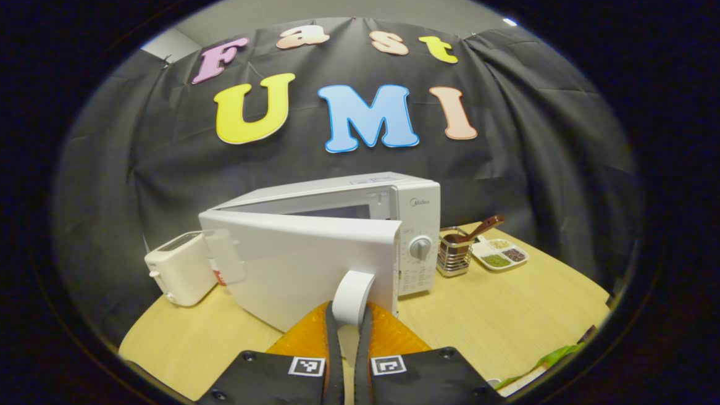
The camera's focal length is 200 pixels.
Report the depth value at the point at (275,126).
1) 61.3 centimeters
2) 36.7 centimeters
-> 1)
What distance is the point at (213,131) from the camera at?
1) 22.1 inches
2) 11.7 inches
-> 1)
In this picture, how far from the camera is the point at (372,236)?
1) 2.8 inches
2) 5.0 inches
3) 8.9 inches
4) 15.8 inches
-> 2)
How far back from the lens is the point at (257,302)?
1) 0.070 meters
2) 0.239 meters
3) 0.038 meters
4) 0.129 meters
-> 2)
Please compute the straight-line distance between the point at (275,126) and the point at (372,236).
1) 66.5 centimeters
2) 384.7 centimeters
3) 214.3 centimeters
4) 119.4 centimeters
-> 1)
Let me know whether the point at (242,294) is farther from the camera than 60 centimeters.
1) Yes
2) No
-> 2)
